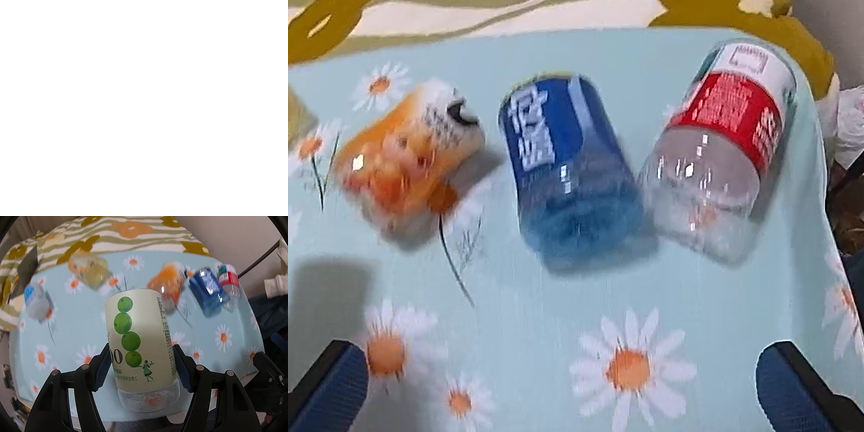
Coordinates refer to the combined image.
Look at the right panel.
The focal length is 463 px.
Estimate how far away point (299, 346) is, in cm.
24.7
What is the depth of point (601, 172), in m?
0.22
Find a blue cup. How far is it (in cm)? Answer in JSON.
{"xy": [566, 170], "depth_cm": 22.0}
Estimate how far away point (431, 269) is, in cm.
26.7
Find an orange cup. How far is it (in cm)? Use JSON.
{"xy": [408, 170], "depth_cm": 24.8}
